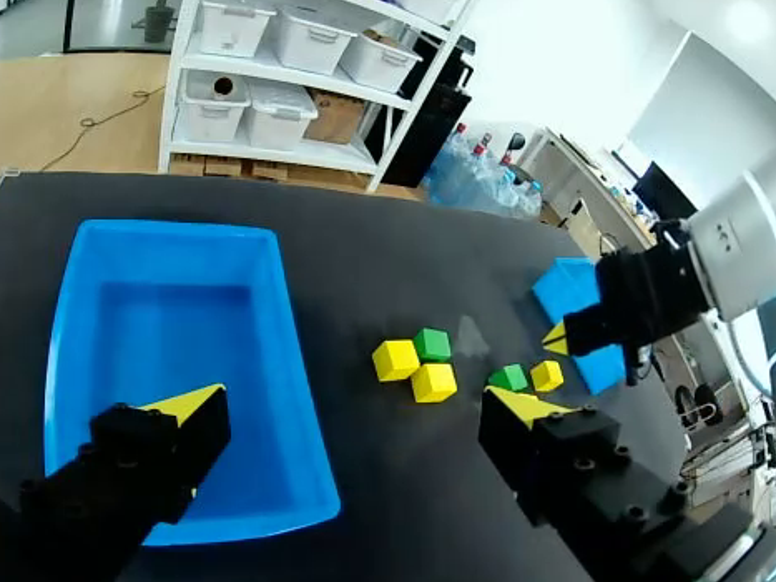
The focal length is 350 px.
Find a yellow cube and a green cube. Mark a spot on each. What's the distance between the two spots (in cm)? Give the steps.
Yellow cube: pixel (394, 356), depth ~ 31.4 cm
Green cube: pixel (431, 343), depth ~ 34.2 cm
Difference across the image ~ 4.1 cm
Depth difference = 34.2 - 31.4 = 2.8 cm
Total distance = sqrt(difference across the image**2 + depth difference**2) = sqrt(4.1**2 + 2.8**2) = 5.0 cm
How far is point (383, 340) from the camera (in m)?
0.36
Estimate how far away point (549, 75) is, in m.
2.08
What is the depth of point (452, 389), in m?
0.31
